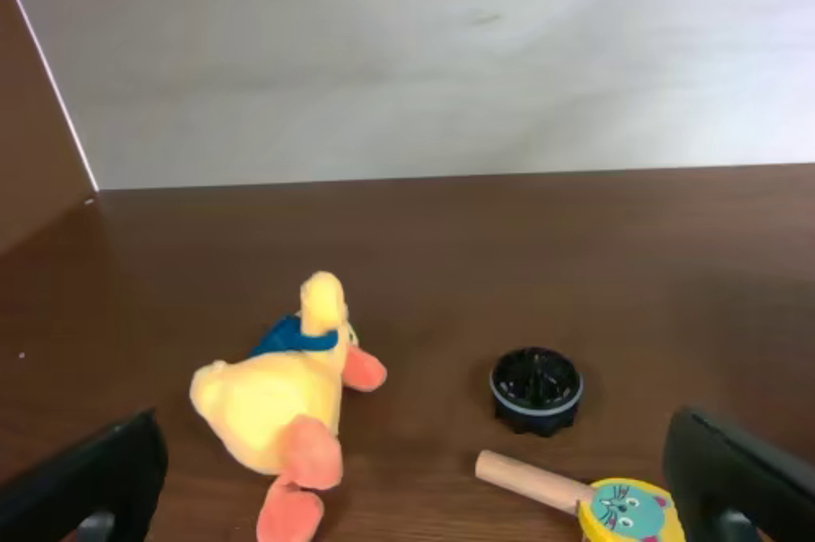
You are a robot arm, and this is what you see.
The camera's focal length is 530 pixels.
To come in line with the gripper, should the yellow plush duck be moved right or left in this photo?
Right.
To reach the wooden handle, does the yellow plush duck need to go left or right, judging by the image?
Right.
